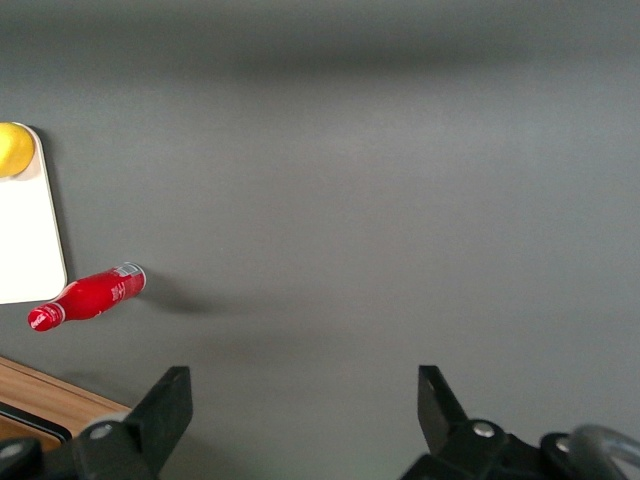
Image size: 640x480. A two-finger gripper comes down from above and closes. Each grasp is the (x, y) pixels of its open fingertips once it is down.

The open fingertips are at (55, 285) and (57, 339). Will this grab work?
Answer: Yes

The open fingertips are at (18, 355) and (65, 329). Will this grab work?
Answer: No

